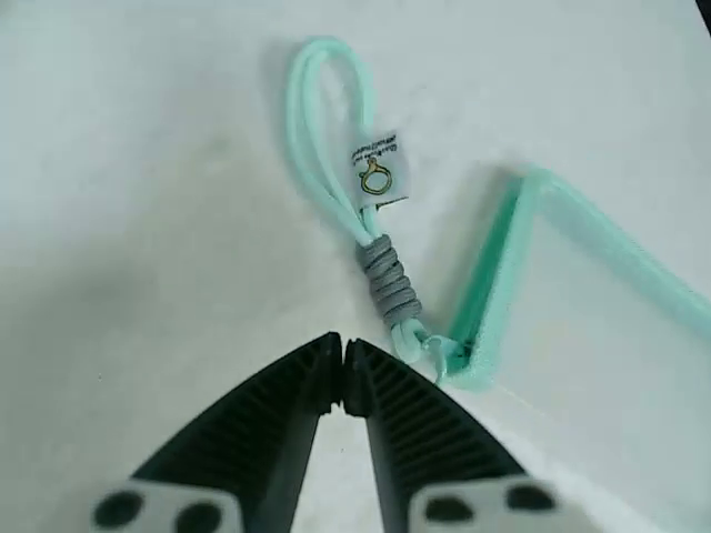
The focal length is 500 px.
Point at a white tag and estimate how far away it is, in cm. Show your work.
Pixel: (379, 161)
Edge pixels: (374, 138), (386, 202)
Span in the image = sqrt((386 - 374)^2 + (202 - 138)^2) = 65 px
Physical span: about 2.6 cm
Depth = focal length * physical span / span in the image = 500 * 2.6 / 65 = 20.0 cm
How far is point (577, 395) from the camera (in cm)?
24.4
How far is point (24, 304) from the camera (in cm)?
15.6
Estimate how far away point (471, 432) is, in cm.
9.5
